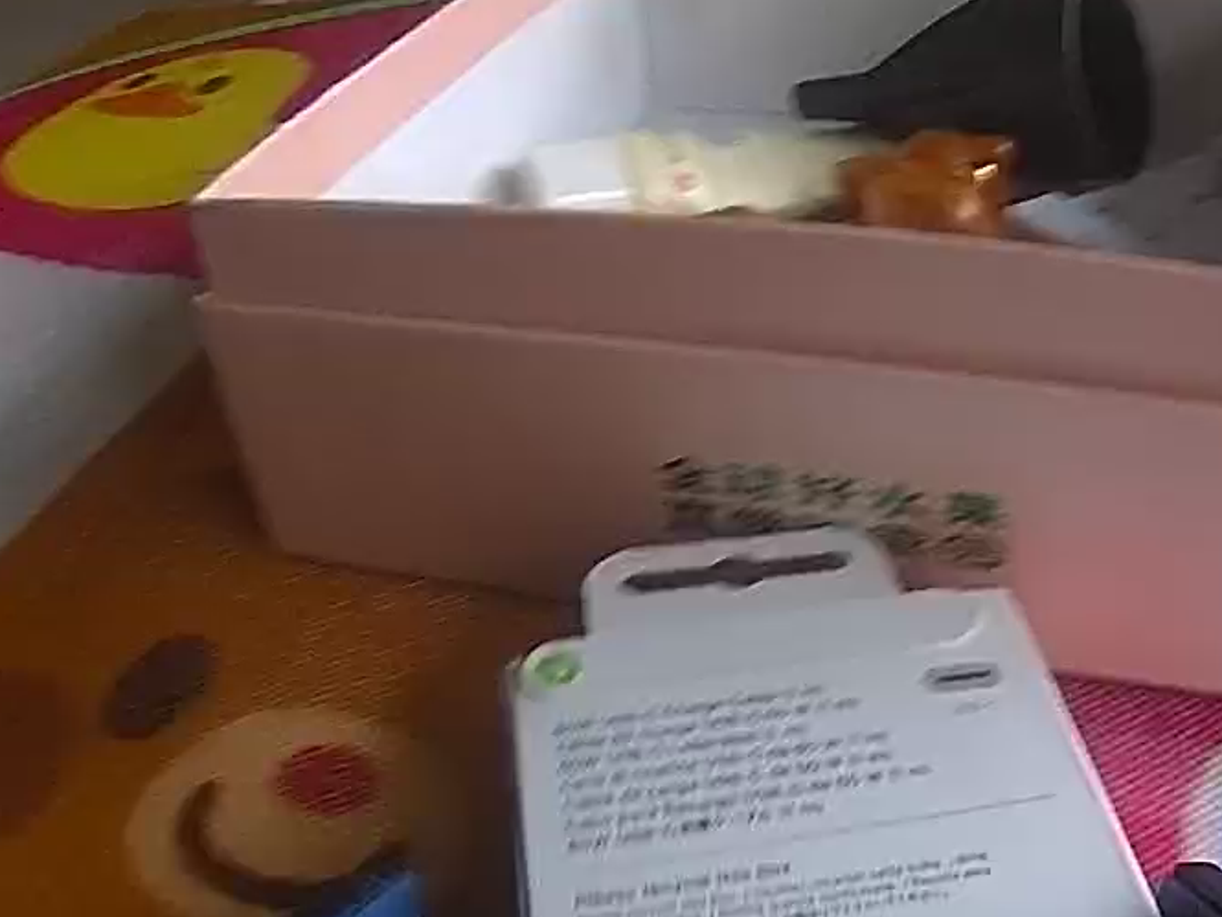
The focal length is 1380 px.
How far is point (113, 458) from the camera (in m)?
0.252
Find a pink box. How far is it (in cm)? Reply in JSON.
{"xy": [873, 403], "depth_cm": 17.5}
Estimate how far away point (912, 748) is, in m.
0.136
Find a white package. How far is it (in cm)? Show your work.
Location: (825, 881)
Opposite edges: (515, 899), (1108, 801)
Size in pixels = √((1108 - 515)² + (899 - 801)²) = 601 px
Real size ≈ 5.8 cm
Depth = focal length × real size / size in pixels = 1380 × 5.8 / 601 = 13.3 cm
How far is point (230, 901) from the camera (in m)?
0.172
